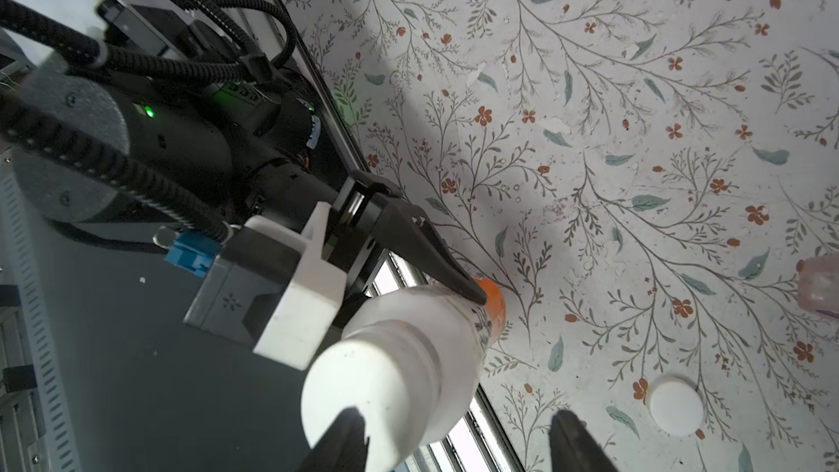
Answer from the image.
(1) How far does the TCP still need to travel forward to reach the level of the white cap seen at (374, 373)? A rough figure will do.
Solution: Roughly 2 centimeters.
(2) Is the pointing axis of your fingers within 5 centimeters of the white cap seen at (374, 373)? Reply YES or NO.
Solution: YES.
